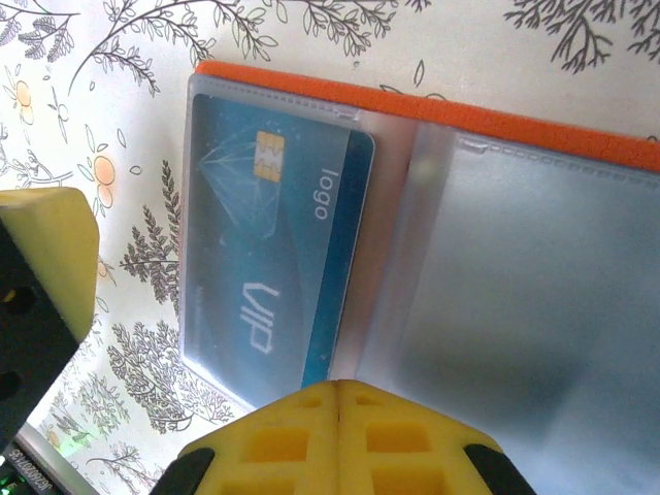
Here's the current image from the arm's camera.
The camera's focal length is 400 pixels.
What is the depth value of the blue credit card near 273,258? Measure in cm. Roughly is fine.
Looks like 11 cm.
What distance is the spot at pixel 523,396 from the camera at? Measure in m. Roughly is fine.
Approximately 0.09 m.
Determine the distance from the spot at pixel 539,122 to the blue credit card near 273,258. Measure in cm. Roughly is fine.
Straight line: 7 cm.
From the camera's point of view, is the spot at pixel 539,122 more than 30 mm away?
Yes
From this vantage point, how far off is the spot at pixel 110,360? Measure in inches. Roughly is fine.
Roughly 7 in.
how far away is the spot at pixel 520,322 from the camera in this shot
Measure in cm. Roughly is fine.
The spot at pixel 520,322 sits about 8 cm away.
